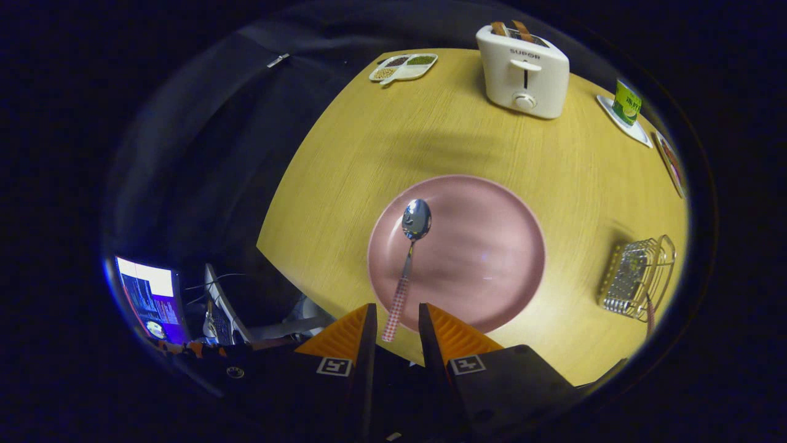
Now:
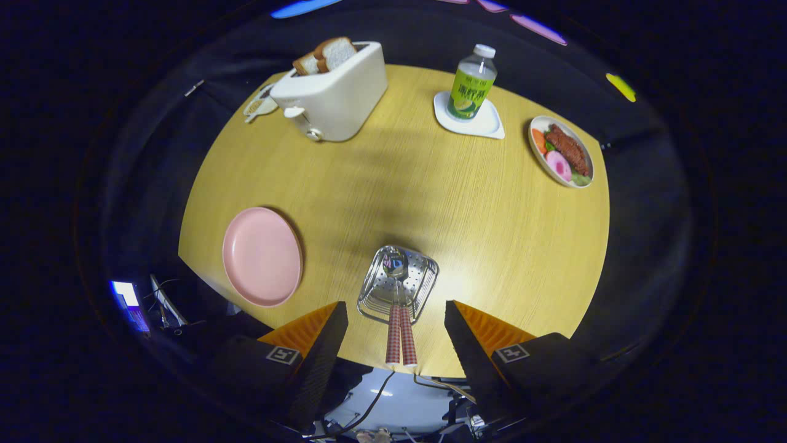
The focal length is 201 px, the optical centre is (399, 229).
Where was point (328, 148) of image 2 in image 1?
[529, 122]
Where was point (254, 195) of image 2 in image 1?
[426, 166]
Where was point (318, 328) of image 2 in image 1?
on the gripper
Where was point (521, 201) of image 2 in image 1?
out of view
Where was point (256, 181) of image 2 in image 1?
[424, 147]
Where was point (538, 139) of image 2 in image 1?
out of view
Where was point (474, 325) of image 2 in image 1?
on the gripper
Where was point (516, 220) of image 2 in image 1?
out of view
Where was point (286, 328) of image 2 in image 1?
on the gripper
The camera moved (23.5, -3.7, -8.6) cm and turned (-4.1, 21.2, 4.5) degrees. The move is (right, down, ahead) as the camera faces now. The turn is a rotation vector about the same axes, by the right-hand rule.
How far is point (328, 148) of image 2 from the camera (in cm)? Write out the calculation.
Same point in image 1: (529, 122)
Lens distortion: too large to triangulate
Depth by eye ≈ 34.2 cm
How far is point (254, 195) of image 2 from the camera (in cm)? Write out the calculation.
Same point in image 1: (426, 166)
Lens distortion: too large to triangulate
Depth by eye ≈ 34.0 cm
